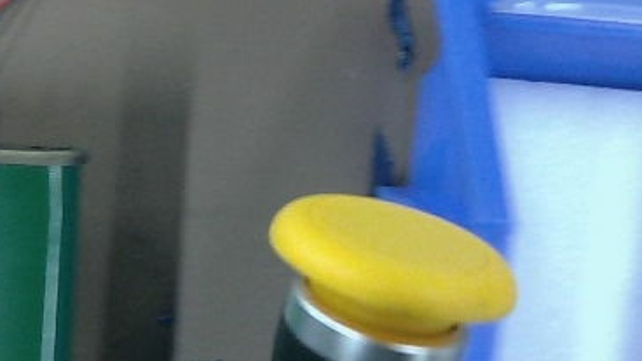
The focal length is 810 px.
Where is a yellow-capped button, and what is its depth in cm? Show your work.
Pixel: (396, 271)
Edge pixels: (270, 227), (505, 315)
Apparent span = sqrt((505 - 270)^2 + (315 - 227)^2) = 251 px
Actual span ≈ 4.2 cm
Distance from the camera = focal length * actual span / apparent span = 810 * 4.2 / 251 = 13.6 cm
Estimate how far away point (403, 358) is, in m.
0.127
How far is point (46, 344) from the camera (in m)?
0.300
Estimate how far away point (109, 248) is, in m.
0.366
